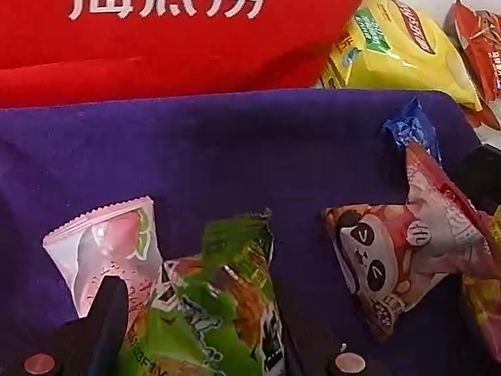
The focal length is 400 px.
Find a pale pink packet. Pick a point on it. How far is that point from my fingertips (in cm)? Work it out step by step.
Where the fingertips would meet: at (191, 291), depth ≈ 13.1 cm
Pale pink packet: at (100, 247), depth ≈ 16.9 cm
Ahead = object depth - fingertip depth = 16.9 - 13.1 = 3.8 cm
Right of the fingertips ≈ -3.9 cm
Down from the fingertips ≈ -0.8 cm
Total distance = √(ahead² + right² + down²) = √(3.8² + (-3.9)² + (-0.8)²) = 5.5 cm
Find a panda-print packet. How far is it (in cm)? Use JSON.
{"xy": [388, 254], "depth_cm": 16.0}
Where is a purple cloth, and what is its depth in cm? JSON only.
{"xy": [68, 162], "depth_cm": 19.1}
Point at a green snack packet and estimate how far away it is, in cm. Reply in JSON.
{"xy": [200, 353], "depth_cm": 8.2}
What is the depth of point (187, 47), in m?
0.200
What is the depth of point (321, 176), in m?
0.232
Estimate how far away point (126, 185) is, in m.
0.201
